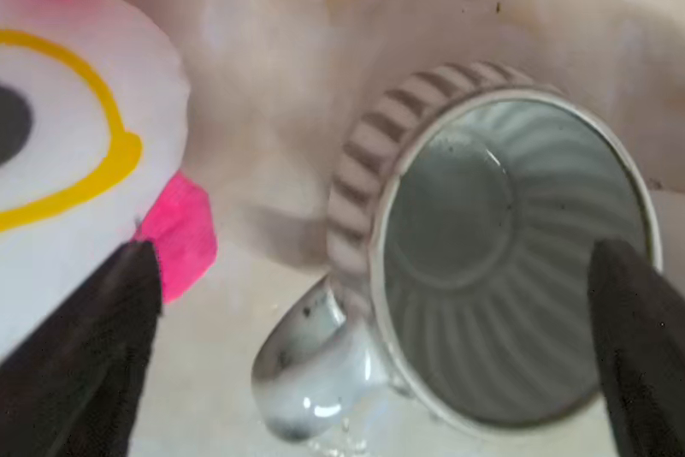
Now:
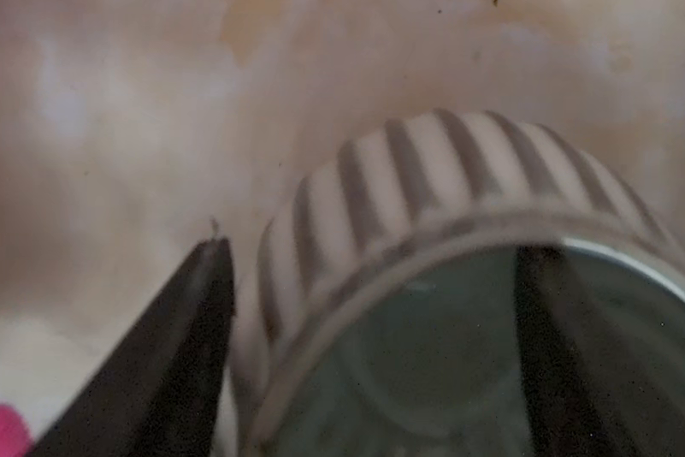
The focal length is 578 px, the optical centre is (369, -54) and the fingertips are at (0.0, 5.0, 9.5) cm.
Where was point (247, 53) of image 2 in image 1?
[337, 17]
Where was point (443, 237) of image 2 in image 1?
[491, 90]
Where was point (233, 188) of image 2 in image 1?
[319, 104]
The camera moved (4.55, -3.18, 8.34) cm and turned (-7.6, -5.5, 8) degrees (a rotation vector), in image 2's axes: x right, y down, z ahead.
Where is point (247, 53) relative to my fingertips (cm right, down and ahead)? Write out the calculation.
Same point in image 1: (337, 17)
Lens distortion: small
Corrected for the turn = (337, 17) rotated by (7.6, 5.5, -8) degrees = (397, -60)
Disparity in x = 397 − 247 = 150 px
Pixels from centre = 397 − 369 = 28 px
Depth = (focal length × move right − pixels from centre × move ahead) ÷ disparity = (578 × 4.55 − 28 × 8.34) ÷ 150 = (2629.9 − 233.52) ÷ 150 = 2396.38 ÷ 150 = 16.0 cm
Right of the camera ≈ -3.4 cm
Down from the camera ≈ 2.8 cm
From the fingertips = (right, down, depth) − fingertips = (-3.4, 2.8, 16.0) − (0.0, 5.0, 9.5) = (-3.4, -2.2, 6.5) cm
Is that point where the fingertips would close? no
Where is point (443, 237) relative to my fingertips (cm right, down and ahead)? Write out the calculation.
Same point in image 1: (491, 90)
Lens distortion: small
Corrected for the turn = (491, 90) rotated by (7.6, 5.5, -8) degrees = (561, -9)
Disparity in y = -9 − 237 = -246 px
Pixels from centre = -9 − (-54) = 45 px
Depth = (focal length × move down − pixels from centre × move ahead) ÷ disparity = (578 × (-3.18) − 45 × 8.34) ÷ (-246) = (-1838.04 − 375.3) ÷ (-246) = -2213.34 ÷ (-246) = 9.0 cm
Right of the camera ≈ 1.2 cm
Down from the camera ≈ 4.3 cm
From the fingertips = (right, down, depth) − fingertips = (1.2, 4.3, 9.0) − (0.0, 5.0, 9.5) = (1.2, -0.7, -0.5) cm
Is that point where the fingertips would close? yes
